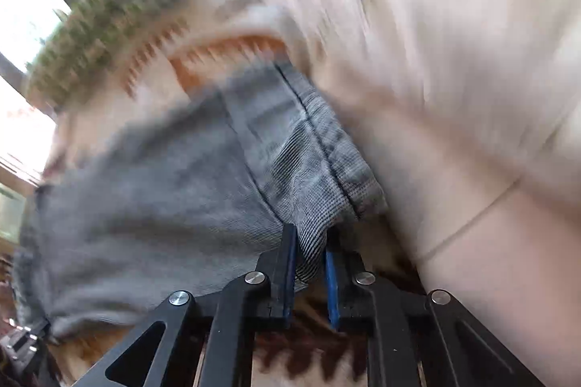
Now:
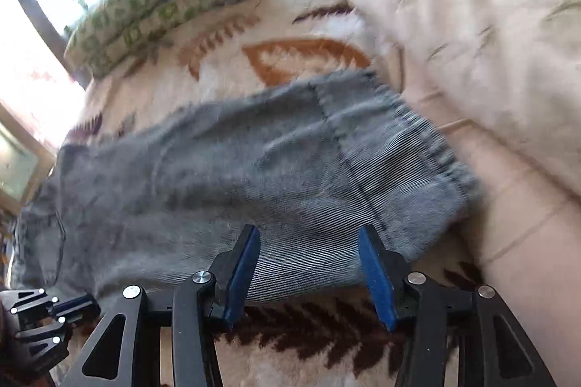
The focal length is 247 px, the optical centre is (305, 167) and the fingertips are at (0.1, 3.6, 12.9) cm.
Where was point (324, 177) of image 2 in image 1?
[229, 189]
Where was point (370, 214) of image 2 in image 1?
[276, 222]
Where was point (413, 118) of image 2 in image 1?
[315, 109]
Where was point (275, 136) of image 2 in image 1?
[188, 153]
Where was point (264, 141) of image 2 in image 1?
[180, 159]
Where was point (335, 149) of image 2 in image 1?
[240, 158]
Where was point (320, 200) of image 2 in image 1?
[224, 214]
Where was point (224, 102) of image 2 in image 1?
[148, 122]
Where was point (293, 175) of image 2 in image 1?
[204, 192]
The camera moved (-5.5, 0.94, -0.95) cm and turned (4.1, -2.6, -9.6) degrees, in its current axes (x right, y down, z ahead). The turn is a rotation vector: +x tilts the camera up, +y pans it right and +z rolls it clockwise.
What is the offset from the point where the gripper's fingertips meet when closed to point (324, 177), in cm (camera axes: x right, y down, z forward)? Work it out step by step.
In image 1: (229, 189)
Lens distortion: small
Without the rotation = (229, 189) rotated by (-4.1, 2.6, 9.6) degrees = (237, 194)
Disparity in x = 237 − 324 = -87 px
Pixels from centre = 237 − 305 = -68 px
Depth = (focal length × move right − pixels from centre × move ahead) ÷ disparity = (247 × (-5.5) − (-68) × (-0.95)) ÷ (-87) = (-1358.5 − 64.6) ÷ (-87) = -1423.1 ÷ (-87) = 16.4 cm
Right of the camera = (x − centre x) × depth ÷ focal length = (324 − 305) × 16.4 ÷ 247 = 1.3 cm
Down from the camera = (y − centre y) × depth ÷ focal length = (177 − 167) × 16.4 ÷ 247 = 0.7 cm
Offset = (right, down, depth) − fingertips = (1.3, 0.7, 16.4) − (0.1, 3.6, 12.9) = (1.2, -2.9, 3.5) cm
Would the fingertips close on that exact spot? no
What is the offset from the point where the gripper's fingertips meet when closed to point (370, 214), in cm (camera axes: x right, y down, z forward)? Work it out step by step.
In image 1: (276, 222)
Lens distortion: small
Without the rotation = (276, 222) rotated by (-4.1, 2.6, 9.6) degrees = (276, 236)
Disparity in x = 276 − 370 = -94 px
Pixels from centre = 276 − 305 = -29 px
Depth = (focal length × move right − pixels from centre × move ahead) ÷ disparity = (247 × (-5.5) − (-29) × (-0.95)) ÷ (-94) = (-1358.5 − 27.55) ÷ (-94) = -1386.05 ÷ (-94) = 14.7 cm
Right of the camera = (x − centre x) × depth ÷ focal length = (370 − 305) × 14.7 ÷ 247 = 3.9 cm
Down from the camera = (y − centre y) × depth ÷ focal length = (214 − 167) × 14.7 ÷ 247 = 2.8 cm
Offset = (right, down, depth) − fingertips = (3.9, 2.8, 14.7) − (0.1, 3.6, 12.9) = (3.8, -0.8, 1.8) cm
Would the fingertips close on that exact spot? no
